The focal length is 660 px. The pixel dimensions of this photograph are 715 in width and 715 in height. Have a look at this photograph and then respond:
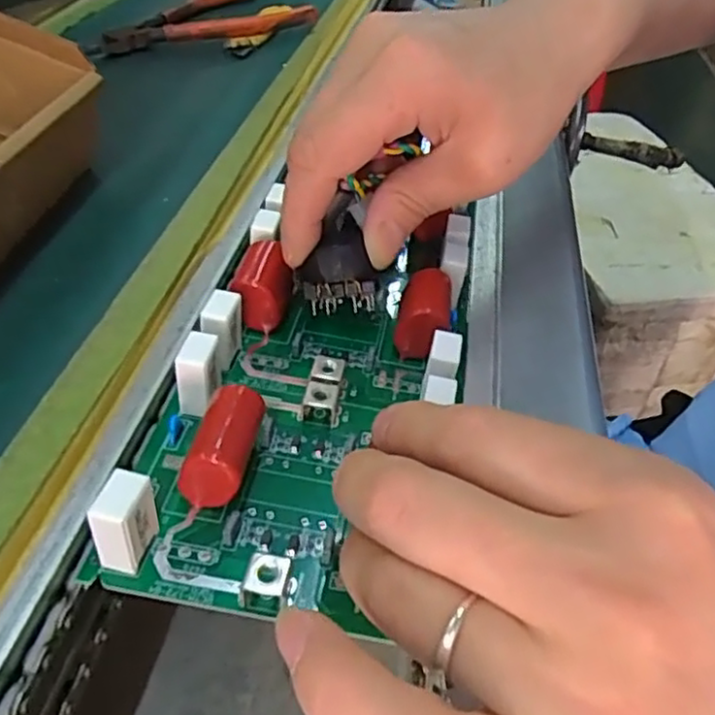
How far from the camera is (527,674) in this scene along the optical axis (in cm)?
11.6

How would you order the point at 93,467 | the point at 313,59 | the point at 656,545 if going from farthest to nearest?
1. the point at 313,59
2. the point at 93,467
3. the point at 656,545

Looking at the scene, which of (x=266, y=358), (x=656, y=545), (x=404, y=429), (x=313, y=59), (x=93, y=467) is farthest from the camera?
(x=313, y=59)

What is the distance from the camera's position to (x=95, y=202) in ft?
0.94

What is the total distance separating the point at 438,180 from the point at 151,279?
0.11 metres

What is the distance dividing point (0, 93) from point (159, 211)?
90 millimetres

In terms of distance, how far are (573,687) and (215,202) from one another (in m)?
0.23

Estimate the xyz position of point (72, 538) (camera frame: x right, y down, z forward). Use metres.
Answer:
(-0.072, 0.045, 0.180)

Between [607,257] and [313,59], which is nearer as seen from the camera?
[313,59]

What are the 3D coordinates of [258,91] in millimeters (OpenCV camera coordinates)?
(-58, -157, 380)

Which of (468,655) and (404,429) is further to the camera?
(404,429)

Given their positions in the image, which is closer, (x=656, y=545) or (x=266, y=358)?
(x=656, y=545)

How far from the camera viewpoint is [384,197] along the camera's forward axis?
227mm

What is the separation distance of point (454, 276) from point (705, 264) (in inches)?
24.39

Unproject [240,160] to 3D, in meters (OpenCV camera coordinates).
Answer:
(-0.054, -0.091, 0.302)

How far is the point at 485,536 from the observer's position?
12.5cm

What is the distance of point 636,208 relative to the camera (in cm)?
79.9

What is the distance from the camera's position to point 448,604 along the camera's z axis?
12.6 cm

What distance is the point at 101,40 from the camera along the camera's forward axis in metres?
0.40

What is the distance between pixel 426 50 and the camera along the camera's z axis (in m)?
0.19

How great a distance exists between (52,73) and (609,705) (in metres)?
0.30

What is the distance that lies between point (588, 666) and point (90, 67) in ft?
0.90

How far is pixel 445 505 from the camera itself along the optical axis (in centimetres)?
13.0
